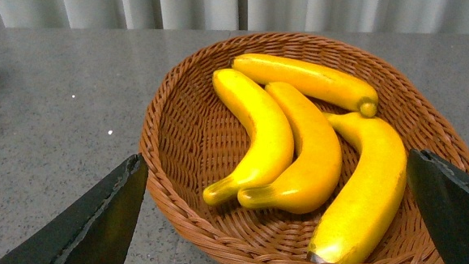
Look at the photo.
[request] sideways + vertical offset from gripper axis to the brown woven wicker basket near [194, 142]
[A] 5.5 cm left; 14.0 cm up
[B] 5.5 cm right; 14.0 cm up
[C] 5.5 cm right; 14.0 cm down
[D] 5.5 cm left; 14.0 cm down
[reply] [D] 5.5 cm left; 14.0 cm down
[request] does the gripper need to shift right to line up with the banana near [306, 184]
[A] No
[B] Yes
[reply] [B] Yes
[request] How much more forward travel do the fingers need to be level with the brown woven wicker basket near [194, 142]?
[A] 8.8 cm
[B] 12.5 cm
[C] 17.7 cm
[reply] [C] 17.7 cm
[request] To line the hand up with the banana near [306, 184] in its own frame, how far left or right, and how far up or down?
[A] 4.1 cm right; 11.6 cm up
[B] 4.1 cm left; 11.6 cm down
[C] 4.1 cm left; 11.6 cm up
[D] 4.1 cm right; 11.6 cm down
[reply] [D] 4.1 cm right; 11.6 cm down
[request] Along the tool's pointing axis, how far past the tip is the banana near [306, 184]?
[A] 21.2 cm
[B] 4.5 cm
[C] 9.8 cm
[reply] [C] 9.8 cm
